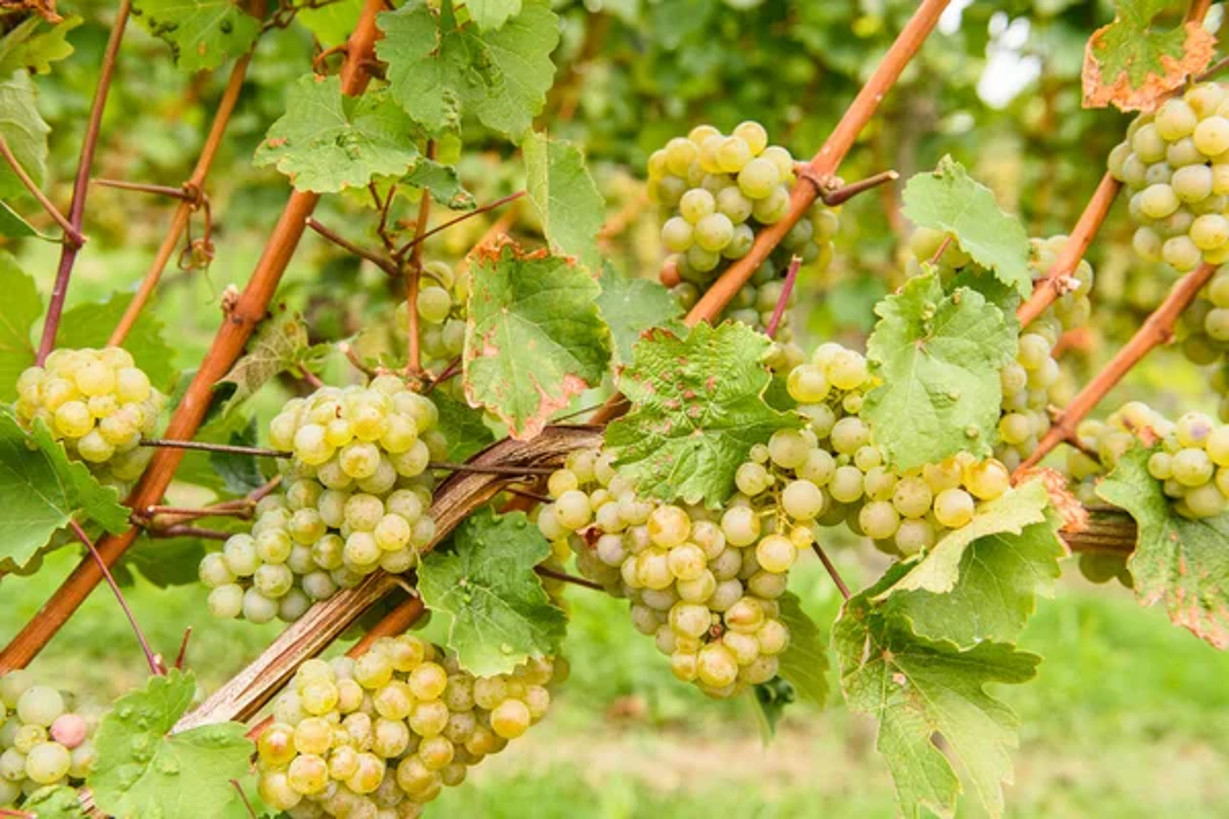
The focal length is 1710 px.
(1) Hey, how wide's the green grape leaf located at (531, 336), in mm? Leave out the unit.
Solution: 69
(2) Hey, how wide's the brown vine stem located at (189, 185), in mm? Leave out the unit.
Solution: 7
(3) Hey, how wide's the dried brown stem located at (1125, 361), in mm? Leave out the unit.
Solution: 8
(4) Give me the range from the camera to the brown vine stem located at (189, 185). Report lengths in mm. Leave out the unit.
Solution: 735
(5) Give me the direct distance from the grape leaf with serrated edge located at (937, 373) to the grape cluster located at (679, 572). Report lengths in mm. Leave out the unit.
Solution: 114
